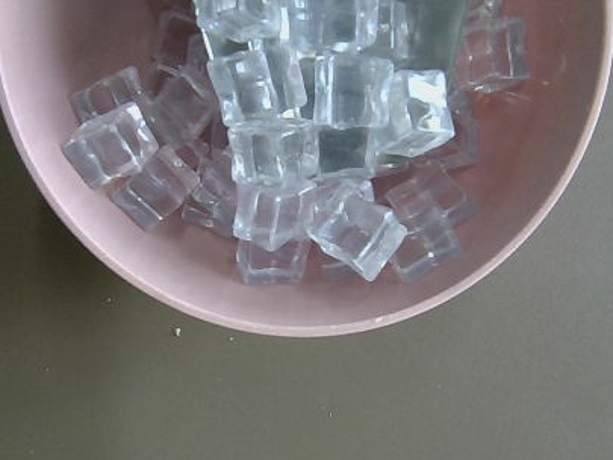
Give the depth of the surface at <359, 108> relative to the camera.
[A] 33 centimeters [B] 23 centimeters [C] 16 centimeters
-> [B]
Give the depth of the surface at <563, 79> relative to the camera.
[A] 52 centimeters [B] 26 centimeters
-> [B]
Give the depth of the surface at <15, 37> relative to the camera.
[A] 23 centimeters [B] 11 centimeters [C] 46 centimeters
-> [A]
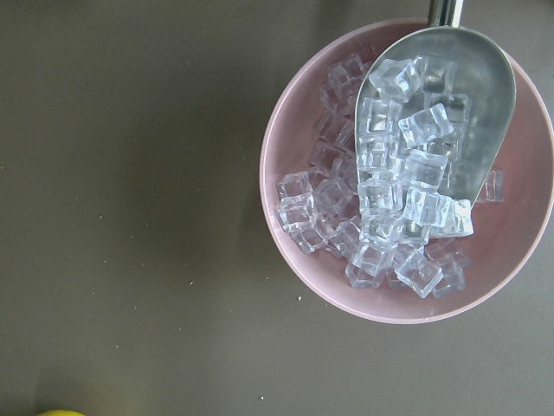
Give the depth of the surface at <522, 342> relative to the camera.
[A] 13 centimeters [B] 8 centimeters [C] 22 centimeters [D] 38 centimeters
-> [D]
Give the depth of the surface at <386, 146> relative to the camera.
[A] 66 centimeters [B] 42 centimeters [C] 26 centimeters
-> [C]
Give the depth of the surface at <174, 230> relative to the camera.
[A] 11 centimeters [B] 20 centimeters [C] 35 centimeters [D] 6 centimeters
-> [C]
